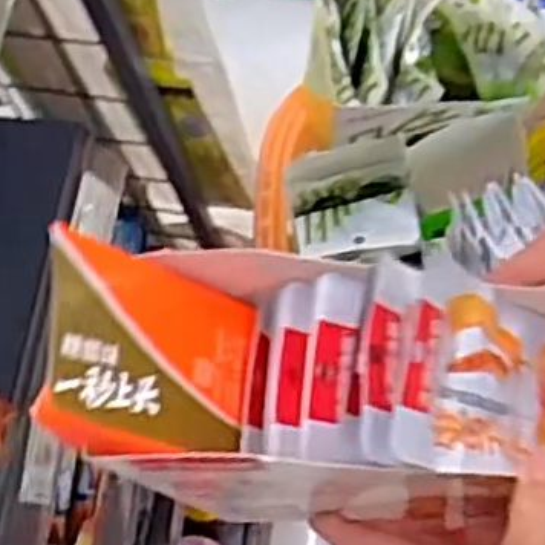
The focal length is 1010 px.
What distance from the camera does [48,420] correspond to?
34.9 centimetres

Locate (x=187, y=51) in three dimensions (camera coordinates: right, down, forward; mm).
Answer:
(-51, -135, 623)

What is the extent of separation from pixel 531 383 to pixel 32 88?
15.69 inches

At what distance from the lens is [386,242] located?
2.326 ft

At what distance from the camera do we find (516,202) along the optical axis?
63.7 cm

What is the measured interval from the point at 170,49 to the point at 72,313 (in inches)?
10.78

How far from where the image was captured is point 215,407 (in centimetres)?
41.4

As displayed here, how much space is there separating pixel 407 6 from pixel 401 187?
0.144 meters

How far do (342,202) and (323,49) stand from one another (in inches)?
5.26

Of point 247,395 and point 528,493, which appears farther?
point 247,395

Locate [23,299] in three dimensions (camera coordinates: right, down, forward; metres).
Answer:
(-0.151, 0.016, 0.635)

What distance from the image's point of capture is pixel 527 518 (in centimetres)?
37.0

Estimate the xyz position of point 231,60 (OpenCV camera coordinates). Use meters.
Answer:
(-0.065, -0.346, 1.659)

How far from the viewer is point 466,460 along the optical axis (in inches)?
15.13

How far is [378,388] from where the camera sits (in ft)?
1.235

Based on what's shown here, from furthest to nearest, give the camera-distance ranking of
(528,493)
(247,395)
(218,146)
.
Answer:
(218,146) > (247,395) > (528,493)

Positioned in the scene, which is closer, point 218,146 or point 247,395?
point 247,395

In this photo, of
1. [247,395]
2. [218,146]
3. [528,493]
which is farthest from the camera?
[218,146]

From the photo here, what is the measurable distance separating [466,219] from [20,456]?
0.304 meters

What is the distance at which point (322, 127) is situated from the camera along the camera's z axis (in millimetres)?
791

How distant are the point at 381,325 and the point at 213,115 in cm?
35.9

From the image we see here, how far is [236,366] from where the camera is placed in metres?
0.425
